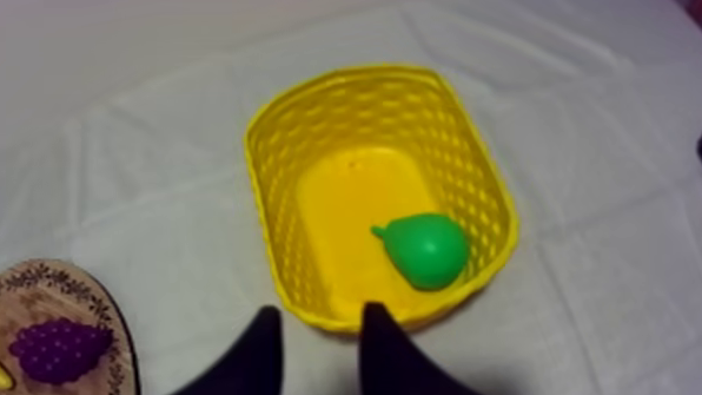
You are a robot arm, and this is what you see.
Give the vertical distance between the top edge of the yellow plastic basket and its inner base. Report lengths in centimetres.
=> About 10 cm.
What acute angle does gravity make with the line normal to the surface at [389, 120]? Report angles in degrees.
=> About 78°.
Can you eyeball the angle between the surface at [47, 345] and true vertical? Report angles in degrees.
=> About 71°.
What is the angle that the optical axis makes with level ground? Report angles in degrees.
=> About 61°.
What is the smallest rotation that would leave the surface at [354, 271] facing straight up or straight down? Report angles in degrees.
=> About 1°.
